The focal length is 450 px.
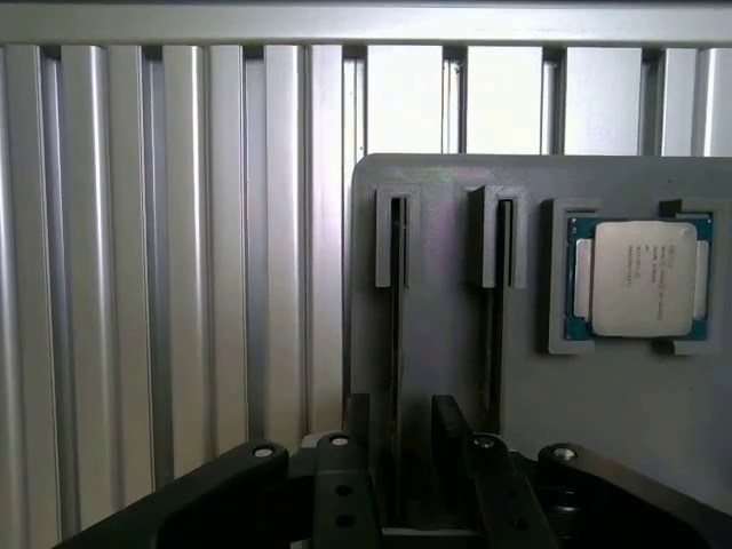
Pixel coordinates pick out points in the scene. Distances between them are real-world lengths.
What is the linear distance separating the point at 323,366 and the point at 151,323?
0.074 meters

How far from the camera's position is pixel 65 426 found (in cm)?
18.8

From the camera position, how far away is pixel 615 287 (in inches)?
6.38

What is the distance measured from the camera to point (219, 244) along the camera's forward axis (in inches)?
7.22

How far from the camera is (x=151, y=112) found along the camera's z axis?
183 mm

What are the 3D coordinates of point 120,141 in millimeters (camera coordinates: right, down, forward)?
(-99, -56, 181)

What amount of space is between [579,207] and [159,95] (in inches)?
6.70

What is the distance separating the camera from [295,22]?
17.8 cm

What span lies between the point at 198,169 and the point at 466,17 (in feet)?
0.405

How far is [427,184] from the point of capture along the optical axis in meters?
0.174

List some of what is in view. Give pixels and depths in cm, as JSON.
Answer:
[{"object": "matte grey plastic holder", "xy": [445, 183], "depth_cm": 17.3}, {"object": "ram", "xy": [396, 286], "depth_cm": 16.3}, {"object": "square silver processor", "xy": [644, 279], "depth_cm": 16.2}]

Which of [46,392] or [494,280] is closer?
[494,280]

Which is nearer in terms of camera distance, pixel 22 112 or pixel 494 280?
pixel 494 280

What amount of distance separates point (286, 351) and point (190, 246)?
5.8cm

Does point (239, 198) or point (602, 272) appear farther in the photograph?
point (239, 198)

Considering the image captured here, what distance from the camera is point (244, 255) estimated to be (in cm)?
18.4

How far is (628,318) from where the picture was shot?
0.163 meters

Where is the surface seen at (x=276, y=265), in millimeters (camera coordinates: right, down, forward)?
(-36, -6, 184)
